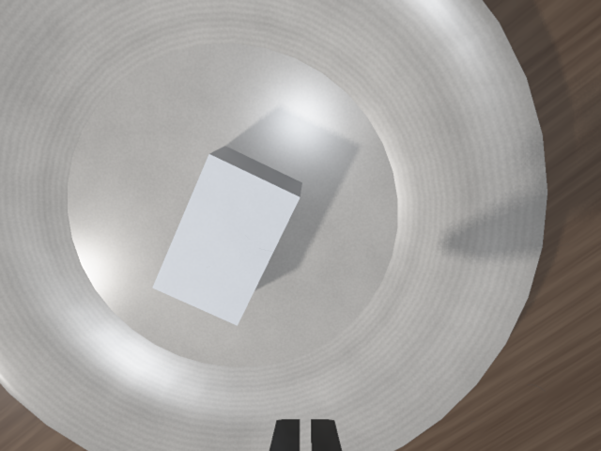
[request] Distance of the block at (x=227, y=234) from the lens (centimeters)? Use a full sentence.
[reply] Seen from the camera, the block at (x=227, y=234) lies at a depth of 13.9 cm.
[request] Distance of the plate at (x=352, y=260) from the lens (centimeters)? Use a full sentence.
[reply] Seen from the camera, the plate at (x=352, y=260) lies at a depth of 16.5 cm.
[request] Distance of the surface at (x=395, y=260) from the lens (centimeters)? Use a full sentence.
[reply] Seen from the camera, the surface at (x=395, y=260) lies at a depth of 16.4 cm.
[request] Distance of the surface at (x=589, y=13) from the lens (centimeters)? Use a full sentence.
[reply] Seen from the camera, the surface at (x=589, y=13) lies at a depth of 14.6 cm.
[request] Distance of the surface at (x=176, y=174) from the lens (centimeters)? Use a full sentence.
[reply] Seen from the camera, the surface at (x=176, y=174) lies at a depth of 15.9 cm.
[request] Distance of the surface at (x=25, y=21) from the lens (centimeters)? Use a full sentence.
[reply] Seen from the camera, the surface at (x=25, y=21) lies at a depth of 13.9 cm.
